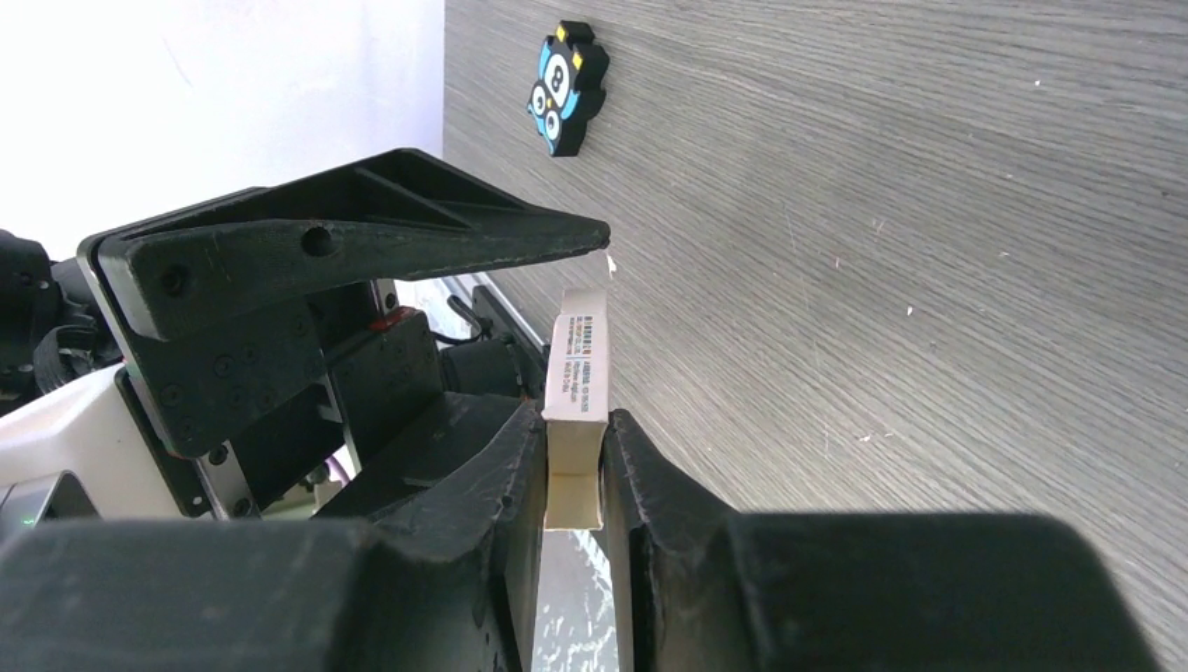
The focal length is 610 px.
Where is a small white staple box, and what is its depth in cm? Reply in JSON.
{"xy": [582, 357], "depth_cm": 14.7}
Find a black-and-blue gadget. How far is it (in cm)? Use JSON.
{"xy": [566, 87], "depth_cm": 35.5}
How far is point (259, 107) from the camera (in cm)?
58.2
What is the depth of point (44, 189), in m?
0.531
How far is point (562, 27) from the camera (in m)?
0.347
